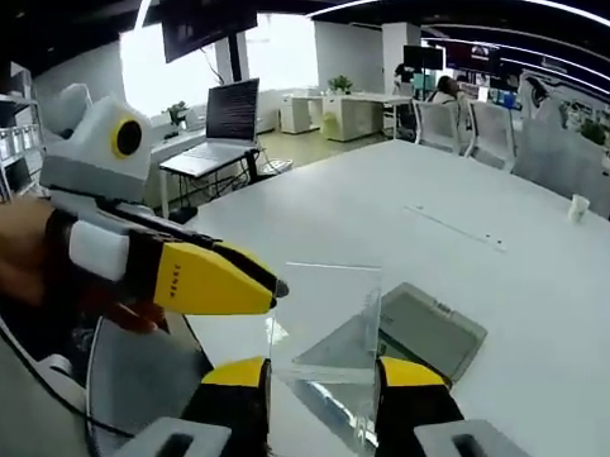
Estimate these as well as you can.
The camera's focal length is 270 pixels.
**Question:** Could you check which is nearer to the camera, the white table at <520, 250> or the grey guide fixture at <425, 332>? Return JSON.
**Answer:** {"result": "grey guide fixture"}

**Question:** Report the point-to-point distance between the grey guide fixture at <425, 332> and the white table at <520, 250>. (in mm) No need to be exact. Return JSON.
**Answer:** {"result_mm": 372}

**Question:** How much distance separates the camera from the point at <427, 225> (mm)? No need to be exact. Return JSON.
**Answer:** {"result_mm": 589}

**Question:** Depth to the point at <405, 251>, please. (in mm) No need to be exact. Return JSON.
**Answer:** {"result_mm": 517}

